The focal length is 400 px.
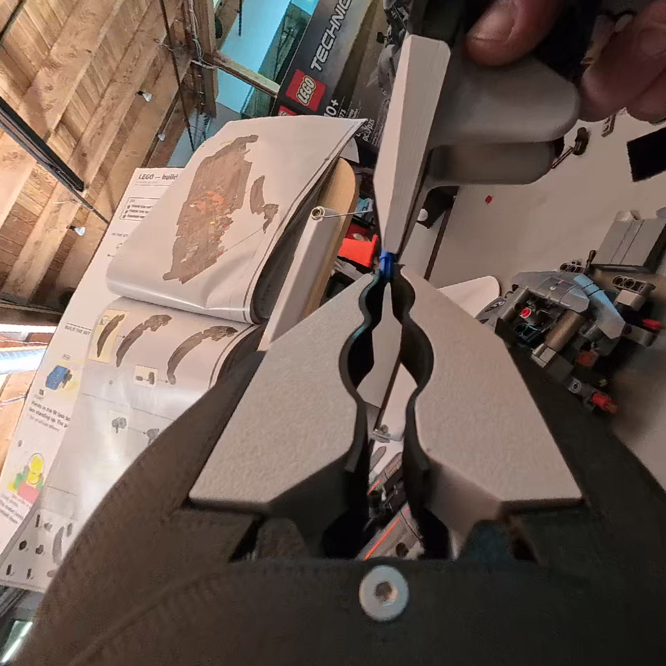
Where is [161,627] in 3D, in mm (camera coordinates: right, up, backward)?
(-19, -34, -51)

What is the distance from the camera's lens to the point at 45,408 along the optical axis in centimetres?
46.8

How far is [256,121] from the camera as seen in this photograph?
18.38 inches

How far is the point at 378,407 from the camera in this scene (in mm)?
533

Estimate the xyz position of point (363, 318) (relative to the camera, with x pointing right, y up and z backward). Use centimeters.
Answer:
(1.0, 0.4, -10.5)

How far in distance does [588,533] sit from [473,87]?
128 mm

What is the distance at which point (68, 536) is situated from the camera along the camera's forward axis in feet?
1.274

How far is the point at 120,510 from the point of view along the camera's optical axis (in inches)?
2.72

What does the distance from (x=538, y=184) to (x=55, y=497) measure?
1.727ft

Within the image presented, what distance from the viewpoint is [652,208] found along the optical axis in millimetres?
222

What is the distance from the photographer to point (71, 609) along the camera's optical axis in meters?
0.059

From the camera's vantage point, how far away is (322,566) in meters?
0.054

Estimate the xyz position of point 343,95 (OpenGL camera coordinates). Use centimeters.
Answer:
(2.0, 30.1, -49.5)

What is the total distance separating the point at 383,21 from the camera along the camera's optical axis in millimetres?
508

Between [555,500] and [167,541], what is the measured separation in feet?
0.193
